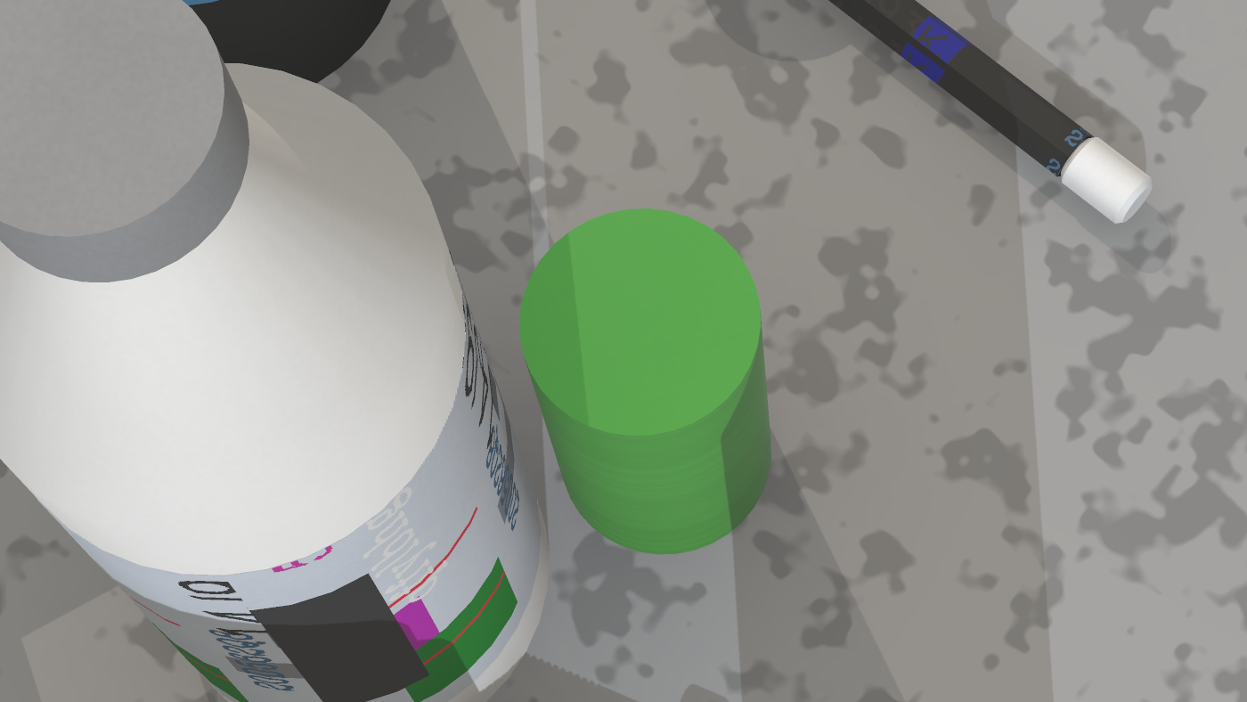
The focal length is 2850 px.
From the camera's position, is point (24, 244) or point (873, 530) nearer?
point (24, 244)

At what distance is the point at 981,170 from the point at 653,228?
0.088 m

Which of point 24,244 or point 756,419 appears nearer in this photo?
point 24,244

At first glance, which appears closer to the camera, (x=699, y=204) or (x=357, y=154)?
(x=357, y=154)

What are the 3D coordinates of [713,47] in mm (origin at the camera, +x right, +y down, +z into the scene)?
(15, -52, 490)

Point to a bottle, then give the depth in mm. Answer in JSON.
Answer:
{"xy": [252, 368], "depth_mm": 319}

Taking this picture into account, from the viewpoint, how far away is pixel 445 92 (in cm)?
49.1

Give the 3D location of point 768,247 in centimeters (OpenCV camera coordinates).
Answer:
(2.4, -1.7, 47.7)

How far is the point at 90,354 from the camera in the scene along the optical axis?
12.37 inches

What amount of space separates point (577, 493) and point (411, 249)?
11.9 cm

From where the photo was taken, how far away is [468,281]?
0.479 metres

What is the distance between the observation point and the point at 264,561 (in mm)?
348

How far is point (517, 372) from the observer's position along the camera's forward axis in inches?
18.61

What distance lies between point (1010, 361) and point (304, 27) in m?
0.129

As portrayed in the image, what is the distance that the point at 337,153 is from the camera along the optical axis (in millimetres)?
330

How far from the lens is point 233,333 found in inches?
12.38

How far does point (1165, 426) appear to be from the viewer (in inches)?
18.17
